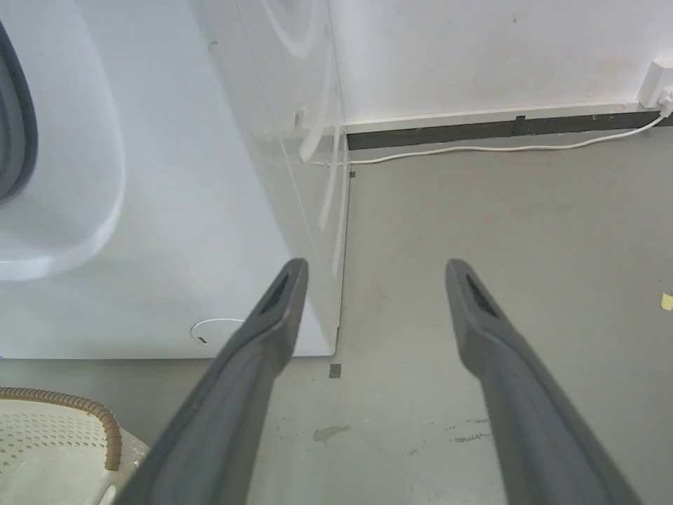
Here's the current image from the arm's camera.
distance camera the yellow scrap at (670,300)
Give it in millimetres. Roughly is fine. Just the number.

457

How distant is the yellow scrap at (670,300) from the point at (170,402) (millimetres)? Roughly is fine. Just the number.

743

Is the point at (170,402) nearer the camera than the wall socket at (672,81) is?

yes

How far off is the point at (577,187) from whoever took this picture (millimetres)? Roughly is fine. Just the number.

621

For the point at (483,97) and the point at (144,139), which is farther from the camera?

point at (483,97)

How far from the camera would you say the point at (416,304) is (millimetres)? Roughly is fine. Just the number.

534

